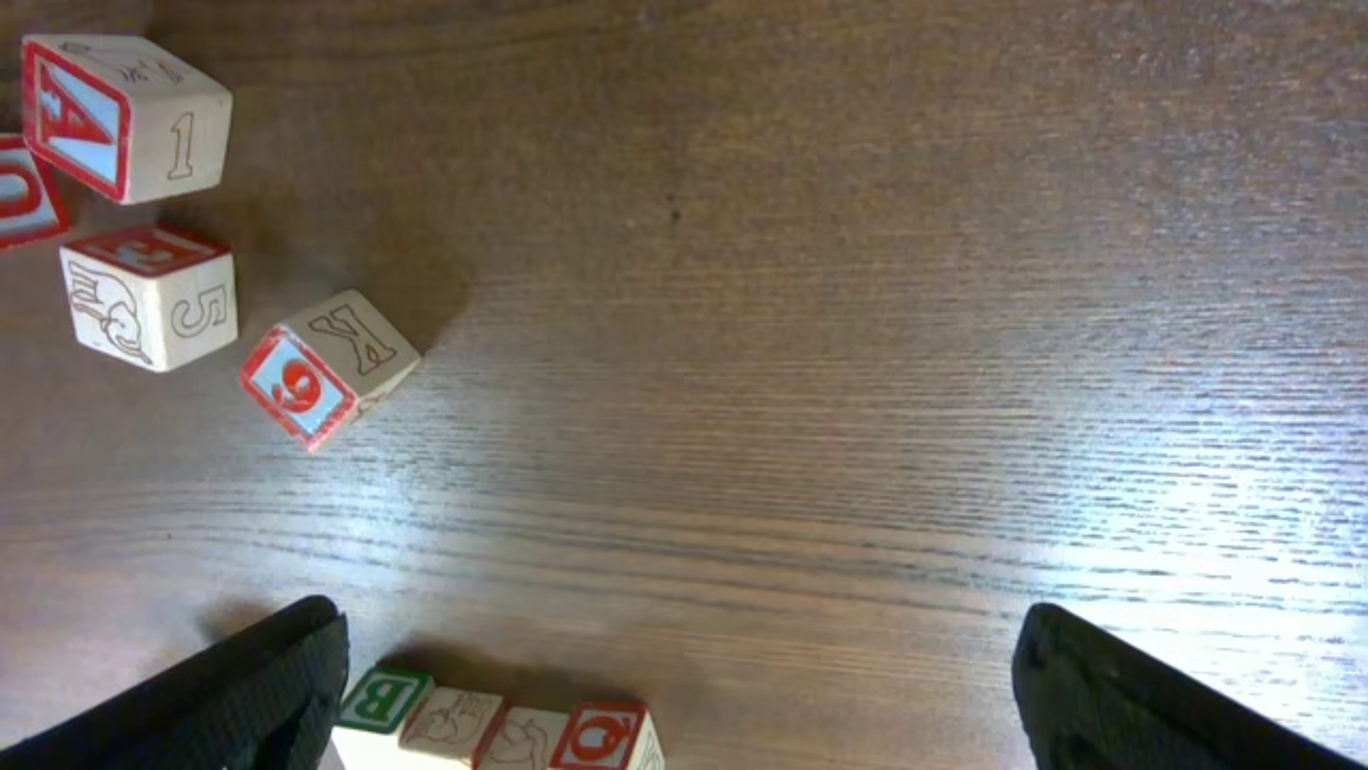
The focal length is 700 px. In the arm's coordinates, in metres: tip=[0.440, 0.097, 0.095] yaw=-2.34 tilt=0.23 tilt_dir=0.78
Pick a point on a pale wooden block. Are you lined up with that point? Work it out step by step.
Pale wooden block: at (150, 276)
Where the gripper would land: (769, 360)
Error right in the picture ≈ -0.166 m
Error up in the picture ≈ 0.019 m
Picture right, in the arm's axes = (cos(yaw), sin(yaw)) = (cos(-2.34), sin(-2.34)) = (-0.696, -0.718)
Picture up, in the arm's axes = (-sin(yaw), cos(yaw)) = (0.718, -0.696)
Move = error right * picture right + error up * picture up = -0.166 * (-0.696, -0.718) + 0.019 * (0.718, -0.696) = (0.129, 0.106) m
Target = tip + move = (0.440, 0.097) + (0.129, 0.106) = (0.569, 0.203) m
Length of the move = sqrt(0.129^2 + 0.106^2) = 0.167 m
Lined up (within 0.02 m)? 0.167 >= 0.02, so no
